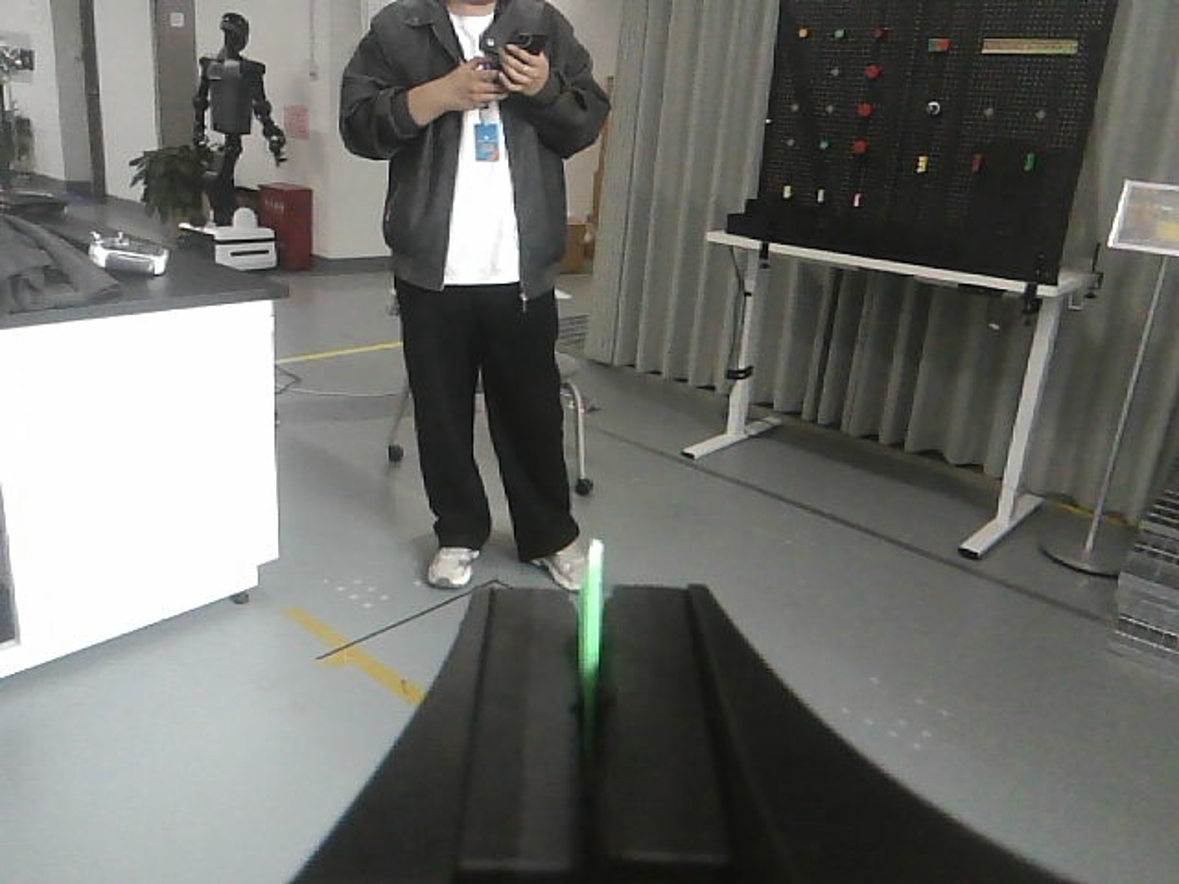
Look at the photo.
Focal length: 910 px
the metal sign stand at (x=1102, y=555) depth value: 2754 millimetres
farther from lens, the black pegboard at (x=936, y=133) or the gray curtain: the gray curtain
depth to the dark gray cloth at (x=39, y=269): 1663 millimetres
